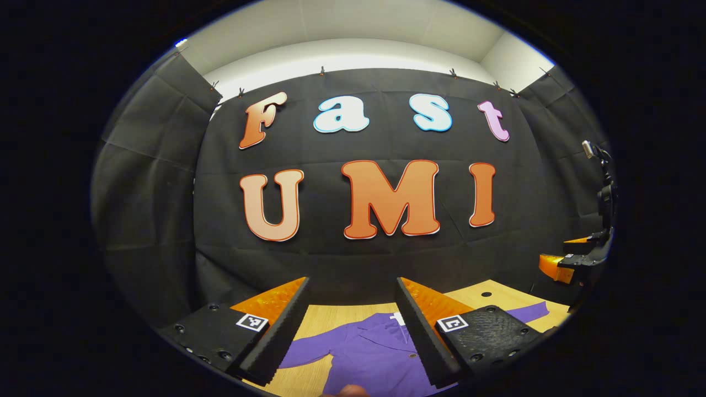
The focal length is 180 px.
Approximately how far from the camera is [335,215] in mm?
677

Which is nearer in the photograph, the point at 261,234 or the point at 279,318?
the point at 279,318

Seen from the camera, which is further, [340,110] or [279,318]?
[340,110]

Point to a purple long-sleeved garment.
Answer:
[370,352]

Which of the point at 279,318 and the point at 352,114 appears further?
the point at 352,114

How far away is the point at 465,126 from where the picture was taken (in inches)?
25.41

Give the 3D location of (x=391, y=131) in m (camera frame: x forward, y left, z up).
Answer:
(0.671, -0.163, 0.338)

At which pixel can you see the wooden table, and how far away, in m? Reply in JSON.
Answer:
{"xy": [322, 317], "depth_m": 0.622}

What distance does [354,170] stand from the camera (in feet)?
2.169

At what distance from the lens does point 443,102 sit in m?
0.660

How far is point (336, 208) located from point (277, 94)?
2.560ft

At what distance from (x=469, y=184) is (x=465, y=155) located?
153 mm

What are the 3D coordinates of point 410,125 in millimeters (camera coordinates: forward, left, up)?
(660, -247, 372)

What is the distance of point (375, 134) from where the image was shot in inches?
26.81

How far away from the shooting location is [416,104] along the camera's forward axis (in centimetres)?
66.5

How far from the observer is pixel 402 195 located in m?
0.648

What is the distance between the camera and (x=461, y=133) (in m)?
0.645

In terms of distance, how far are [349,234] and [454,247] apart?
45.4 centimetres

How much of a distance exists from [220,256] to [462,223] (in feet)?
3.820
